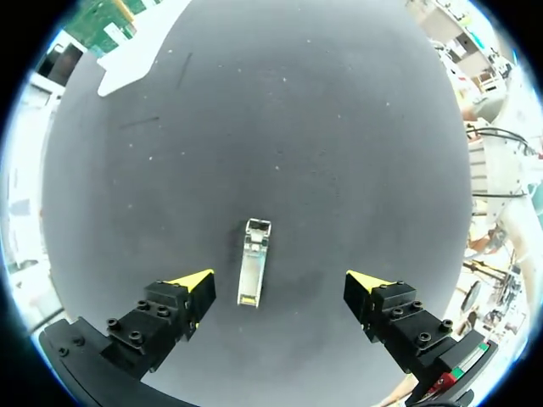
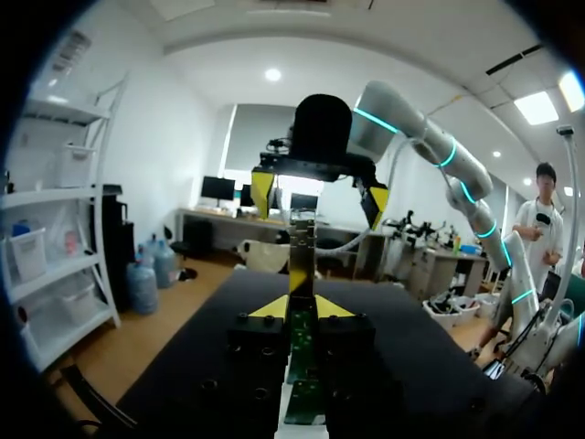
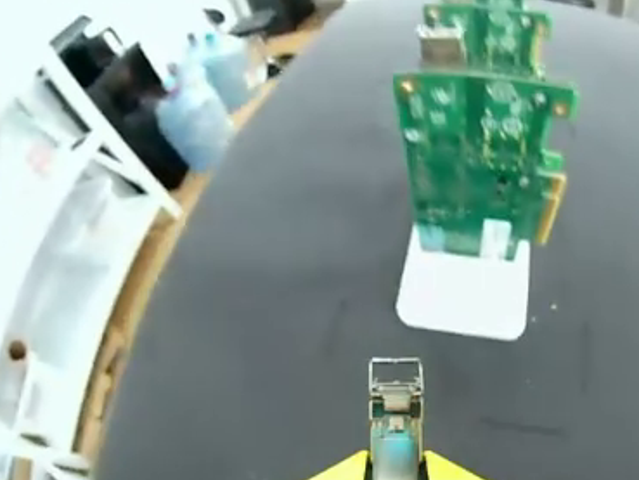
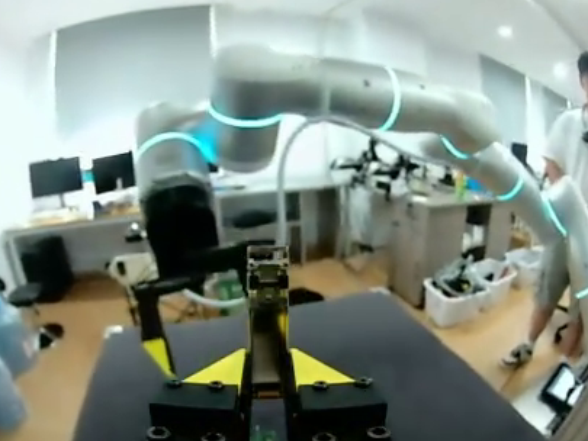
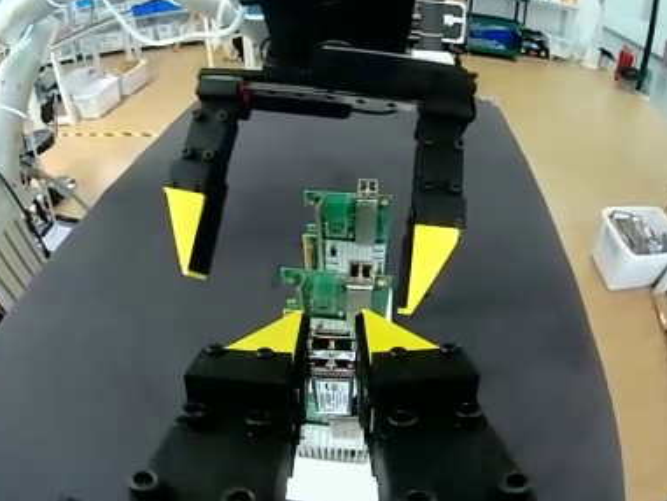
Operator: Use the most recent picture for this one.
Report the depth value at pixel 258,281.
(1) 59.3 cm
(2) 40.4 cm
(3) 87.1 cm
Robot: 2
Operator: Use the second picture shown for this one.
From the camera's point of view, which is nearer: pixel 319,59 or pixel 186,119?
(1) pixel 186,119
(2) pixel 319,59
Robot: 2
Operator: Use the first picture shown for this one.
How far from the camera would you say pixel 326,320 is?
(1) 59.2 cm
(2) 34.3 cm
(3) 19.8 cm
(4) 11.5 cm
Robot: 4
